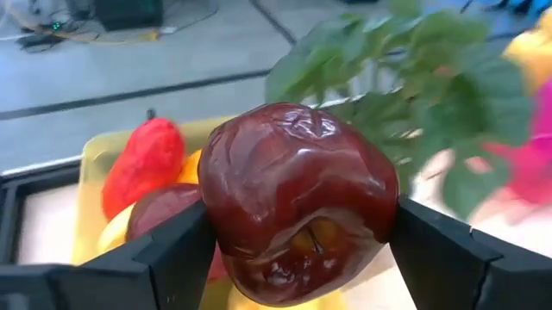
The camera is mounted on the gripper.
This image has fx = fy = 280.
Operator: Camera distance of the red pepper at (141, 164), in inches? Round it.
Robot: Approx. 10 in.
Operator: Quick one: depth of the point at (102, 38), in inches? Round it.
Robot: Approx. 89 in.
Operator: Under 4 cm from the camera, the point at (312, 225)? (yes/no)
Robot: No.
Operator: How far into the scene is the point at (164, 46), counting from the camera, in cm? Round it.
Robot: Approx. 228 cm.
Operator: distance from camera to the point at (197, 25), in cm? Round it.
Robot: Approx. 262 cm.
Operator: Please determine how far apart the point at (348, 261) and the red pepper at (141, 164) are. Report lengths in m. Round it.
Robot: Approx. 0.23 m.
